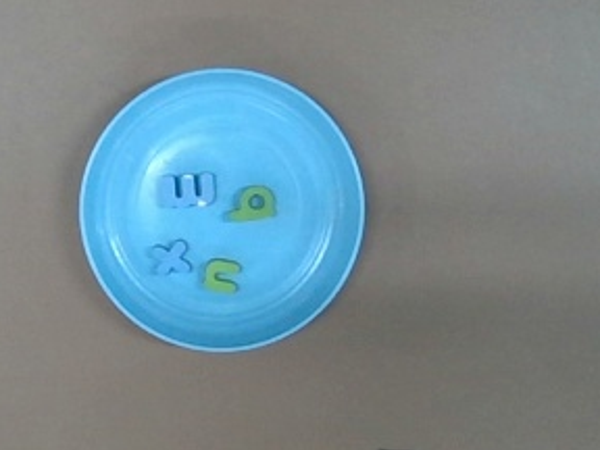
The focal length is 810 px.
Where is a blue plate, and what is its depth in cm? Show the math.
Position in the image: (219, 198)
Edge pixels: (122, 309), (322, 109)
Span in the image = √((322 - 122)² + (309 - 109)²) = 283 px
True span ≈ 20.0 cm
Depth = focal length × true span / span in the image = 810 × 20.0 / 283 = 57.2 cm
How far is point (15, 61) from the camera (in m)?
0.58
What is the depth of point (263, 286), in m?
0.59
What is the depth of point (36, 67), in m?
0.58
